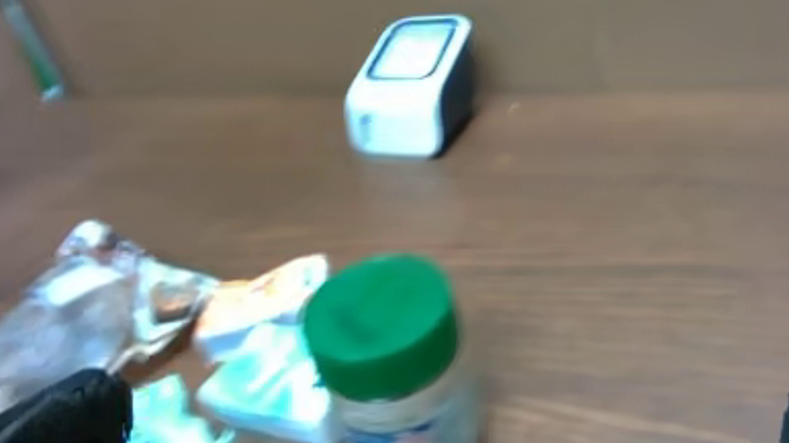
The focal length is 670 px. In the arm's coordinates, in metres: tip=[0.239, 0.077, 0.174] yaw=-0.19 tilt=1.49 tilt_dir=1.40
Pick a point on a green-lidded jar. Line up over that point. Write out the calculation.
Green-lidded jar: pixel (395, 362)
Going straight down, the gripper lands: below the picture
Gap right in the picture ≈ -0.049 m
Gap up in the picture ≈ 0.116 m
Picture right, in the arm's axes = (cos(yaw), sin(yaw)) = (cos(-0.19), sin(-0.19)) = (0.982, -0.189)
Picture up, in the arm's axes = (-sin(yaw), cos(yaw)) = (0.189, 0.982)
Move = gap right * picture right + gap up * picture up = -0.049 * (0.982, -0.189) + 0.116 * (0.189, 0.982) = (-0.026, 0.123) m
New position = tip + move = (0.239, 0.077) + (-0.026, 0.123) = (0.213, 0.200) m
Length of the move = sqrt((-0.026)^2 + 0.123^2) = 0.126 m
Already lined up (within 0.02 m)? 0.126 >= 0.02, so no
